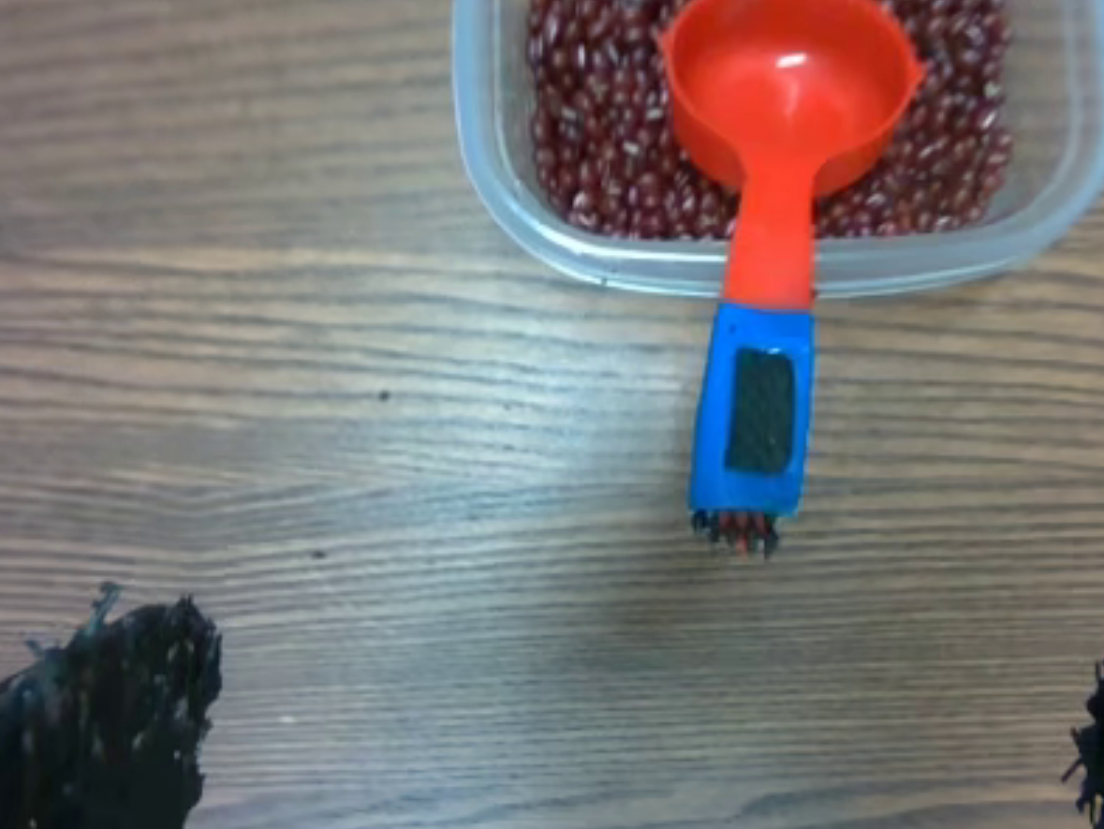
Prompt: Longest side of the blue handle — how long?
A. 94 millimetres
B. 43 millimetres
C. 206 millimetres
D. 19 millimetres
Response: B.

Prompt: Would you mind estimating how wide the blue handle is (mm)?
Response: 23 millimetres

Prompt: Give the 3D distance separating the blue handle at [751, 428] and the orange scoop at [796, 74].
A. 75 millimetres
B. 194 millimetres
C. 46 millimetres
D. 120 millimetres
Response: D.

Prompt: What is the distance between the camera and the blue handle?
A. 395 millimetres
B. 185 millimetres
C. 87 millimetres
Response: B.

